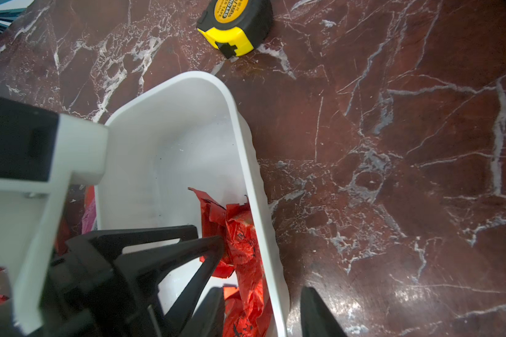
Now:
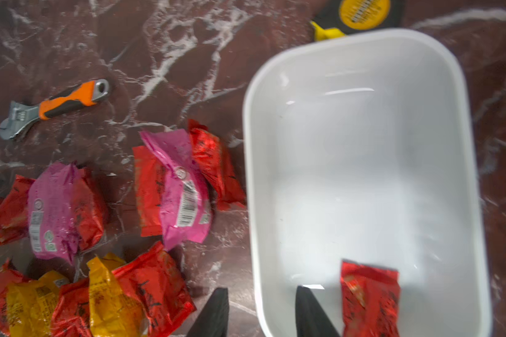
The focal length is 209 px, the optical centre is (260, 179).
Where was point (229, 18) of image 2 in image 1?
[148, 47]
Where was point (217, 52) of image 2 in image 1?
[141, 77]
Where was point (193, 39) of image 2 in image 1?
[124, 71]
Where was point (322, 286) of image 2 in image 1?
hidden
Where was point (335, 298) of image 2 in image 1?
hidden
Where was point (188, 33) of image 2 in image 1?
[120, 68]
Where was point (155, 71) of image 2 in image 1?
[99, 105]
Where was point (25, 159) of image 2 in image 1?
hidden
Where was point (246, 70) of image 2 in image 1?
hidden
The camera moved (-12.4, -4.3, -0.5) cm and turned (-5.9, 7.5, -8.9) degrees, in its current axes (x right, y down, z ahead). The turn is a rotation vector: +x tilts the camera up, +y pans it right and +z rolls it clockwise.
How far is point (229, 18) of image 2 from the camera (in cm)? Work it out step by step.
In image 1: (148, 47)
Lens distortion: small, but non-square pixels can throw off triangulation
Depth ≈ 25.7 cm
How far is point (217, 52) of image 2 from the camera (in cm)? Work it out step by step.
In image 1: (141, 77)
Lens distortion: small, but non-square pixels can throw off triangulation
Depth ≈ 25.9 cm
